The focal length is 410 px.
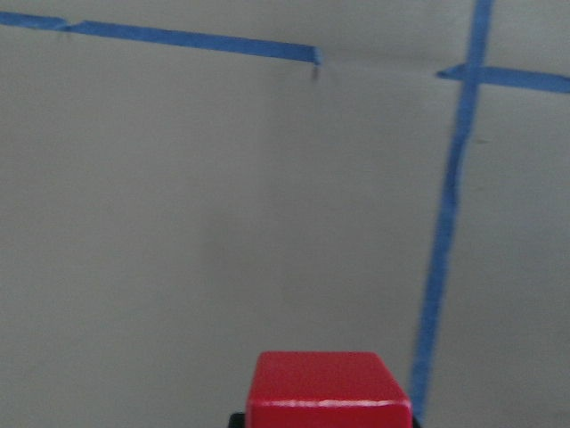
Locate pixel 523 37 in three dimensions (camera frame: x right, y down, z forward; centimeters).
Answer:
(13.2, -9.7, 22.9)

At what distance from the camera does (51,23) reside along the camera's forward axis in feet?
0.963

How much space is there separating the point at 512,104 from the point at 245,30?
0.541ft

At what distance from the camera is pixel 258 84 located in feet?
0.845

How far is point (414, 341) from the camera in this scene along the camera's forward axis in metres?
0.227

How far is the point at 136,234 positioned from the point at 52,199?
69 mm

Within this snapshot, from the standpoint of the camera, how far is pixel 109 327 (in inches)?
10.41

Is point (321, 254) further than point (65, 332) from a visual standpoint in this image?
No

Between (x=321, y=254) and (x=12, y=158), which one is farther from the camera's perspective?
(x=12, y=158)

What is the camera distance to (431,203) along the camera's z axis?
0.231 metres

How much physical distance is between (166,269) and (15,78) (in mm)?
182

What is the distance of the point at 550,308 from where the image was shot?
0.215 meters

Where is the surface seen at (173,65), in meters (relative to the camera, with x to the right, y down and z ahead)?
(-0.074, -0.097, 0.271)

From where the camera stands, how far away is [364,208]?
238 mm

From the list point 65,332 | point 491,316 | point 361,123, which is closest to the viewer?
point 491,316

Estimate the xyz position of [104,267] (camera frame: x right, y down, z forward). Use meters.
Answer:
(-0.118, 0.035, 0.269)

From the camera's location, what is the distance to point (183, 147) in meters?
0.264

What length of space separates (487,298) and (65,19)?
0.330 meters

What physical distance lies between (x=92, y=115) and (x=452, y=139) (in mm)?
232

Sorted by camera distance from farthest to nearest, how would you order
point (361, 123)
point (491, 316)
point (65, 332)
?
1. point (65, 332)
2. point (361, 123)
3. point (491, 316)

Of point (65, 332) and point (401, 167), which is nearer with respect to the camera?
point (401, 167)

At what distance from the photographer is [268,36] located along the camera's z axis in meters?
0.259

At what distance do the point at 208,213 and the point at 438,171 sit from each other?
5.45 inches
